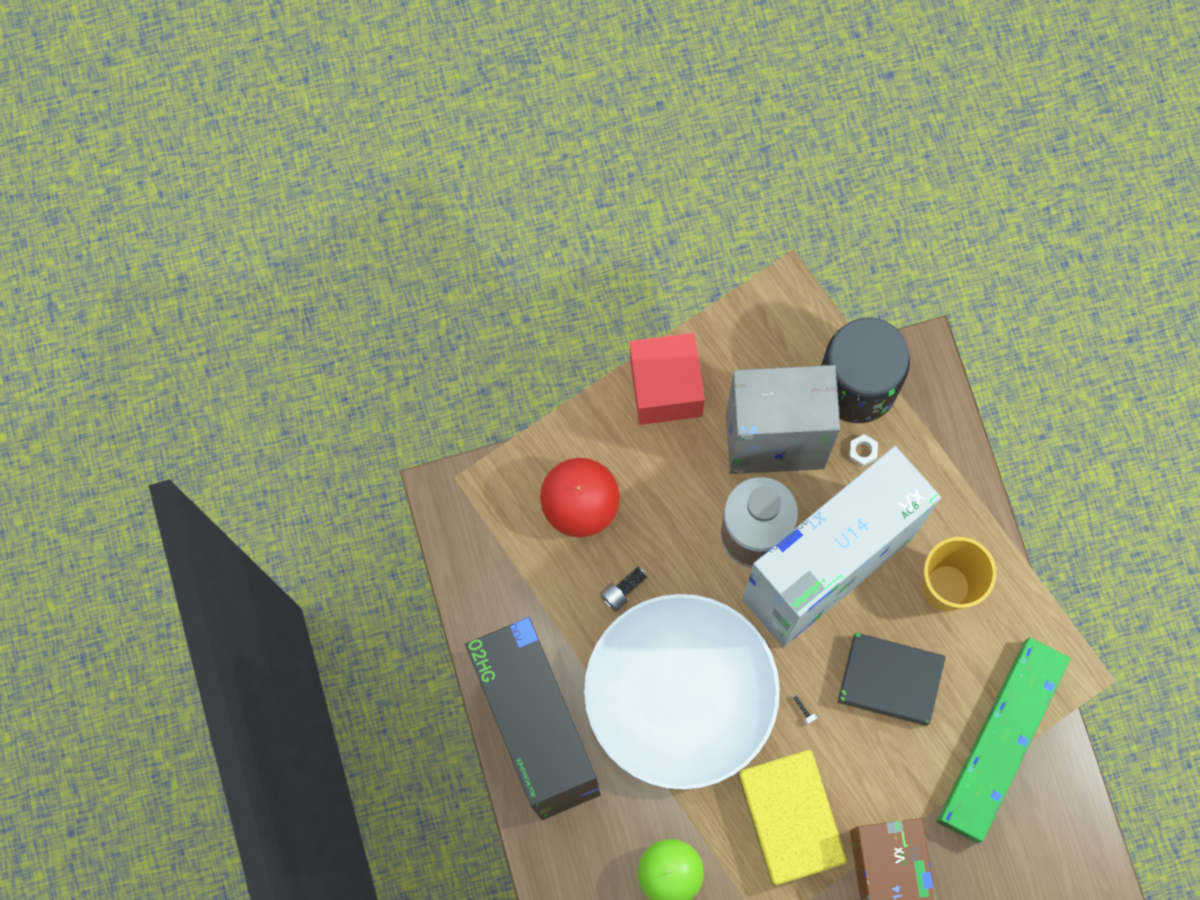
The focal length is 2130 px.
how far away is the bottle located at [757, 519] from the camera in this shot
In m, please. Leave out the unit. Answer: 1.92
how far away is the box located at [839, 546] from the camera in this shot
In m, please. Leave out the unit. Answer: 1.85
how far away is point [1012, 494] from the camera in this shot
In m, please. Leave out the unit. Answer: 2.70
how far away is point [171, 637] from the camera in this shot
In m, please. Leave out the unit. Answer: 2.67
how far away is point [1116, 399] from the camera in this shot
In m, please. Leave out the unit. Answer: 2.72
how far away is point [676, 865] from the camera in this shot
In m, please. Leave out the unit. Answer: 1.94
